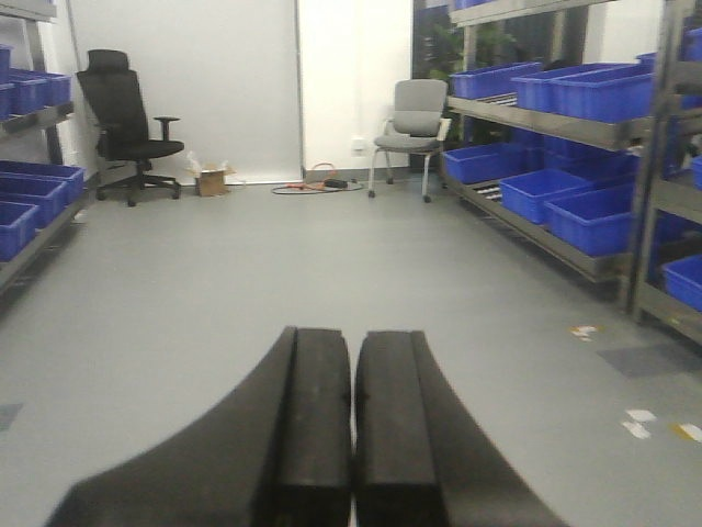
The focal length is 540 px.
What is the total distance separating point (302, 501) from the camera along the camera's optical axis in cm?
7.6

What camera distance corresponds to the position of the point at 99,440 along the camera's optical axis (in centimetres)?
150.2

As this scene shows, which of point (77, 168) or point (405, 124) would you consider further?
point (405, 124)

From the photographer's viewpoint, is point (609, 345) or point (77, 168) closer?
point (609, 345)

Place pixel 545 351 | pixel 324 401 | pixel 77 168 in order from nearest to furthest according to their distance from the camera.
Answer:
pixel 324 401, pixel 545 351, pixel 77 168

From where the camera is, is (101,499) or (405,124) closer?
(101,499)

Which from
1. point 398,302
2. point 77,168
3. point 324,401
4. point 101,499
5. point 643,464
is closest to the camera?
point 101,499

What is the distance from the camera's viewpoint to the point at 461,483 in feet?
0.23

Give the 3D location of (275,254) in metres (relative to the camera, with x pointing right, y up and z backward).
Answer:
(-0.349, -0.078, -2.879)

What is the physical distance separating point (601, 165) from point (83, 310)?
2.70m

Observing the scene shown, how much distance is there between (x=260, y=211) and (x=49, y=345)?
1859 millimetres

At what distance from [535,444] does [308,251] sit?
1.68 m

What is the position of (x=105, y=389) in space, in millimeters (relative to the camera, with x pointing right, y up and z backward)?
(-753, -479, -1734)

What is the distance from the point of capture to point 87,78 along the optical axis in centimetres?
372.3

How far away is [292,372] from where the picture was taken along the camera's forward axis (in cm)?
9.9

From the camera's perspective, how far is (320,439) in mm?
85

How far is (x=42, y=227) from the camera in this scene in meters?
2.62

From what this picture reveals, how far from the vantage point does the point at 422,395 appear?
0.09 metres

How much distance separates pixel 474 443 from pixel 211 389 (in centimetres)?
175.7

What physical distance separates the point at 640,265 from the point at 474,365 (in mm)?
838

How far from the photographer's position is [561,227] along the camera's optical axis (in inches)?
95.98

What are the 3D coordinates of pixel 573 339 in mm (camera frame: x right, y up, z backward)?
(855, -370, -2001)

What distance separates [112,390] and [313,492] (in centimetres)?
185.7
